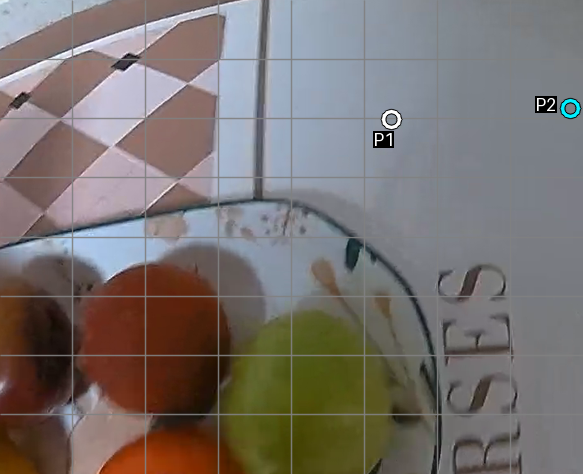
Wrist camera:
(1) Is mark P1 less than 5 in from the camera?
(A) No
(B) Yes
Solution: A
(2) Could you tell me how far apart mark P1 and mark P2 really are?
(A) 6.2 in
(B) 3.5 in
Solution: B
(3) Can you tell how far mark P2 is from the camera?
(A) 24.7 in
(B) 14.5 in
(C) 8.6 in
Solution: C
